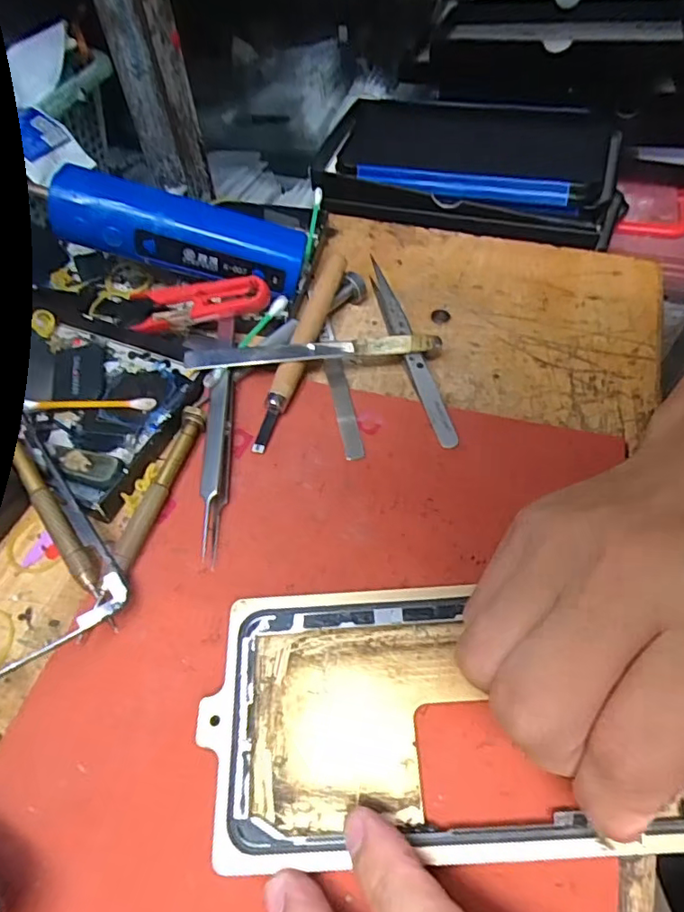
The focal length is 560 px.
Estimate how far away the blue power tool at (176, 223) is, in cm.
29.9
